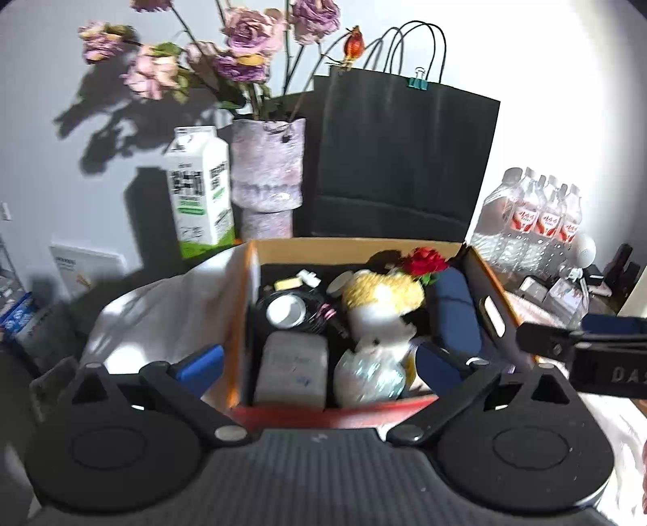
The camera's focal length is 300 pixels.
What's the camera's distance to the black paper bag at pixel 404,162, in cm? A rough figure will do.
about 41 centimetres

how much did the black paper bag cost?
Can't tell the price from a photo.

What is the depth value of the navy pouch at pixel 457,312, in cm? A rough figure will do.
about 34 centimetres

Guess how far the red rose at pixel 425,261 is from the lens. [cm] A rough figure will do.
about 35 centimetres

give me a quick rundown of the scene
An open box holding a coiled black cable, a small doll-like figure and other odds and ends sits in front of the gripper. Behind it are a milk-style carton, a vase of pink and purple flowers and a black paper bag, with clear water bottles off to the right. Black gripper parts fill the bottom of the view.

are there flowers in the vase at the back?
Yes, pink and purple ones.

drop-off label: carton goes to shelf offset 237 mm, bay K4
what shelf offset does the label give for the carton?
The label gives a shelf offset of 237 mm.

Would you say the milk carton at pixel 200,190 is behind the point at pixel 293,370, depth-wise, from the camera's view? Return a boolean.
true

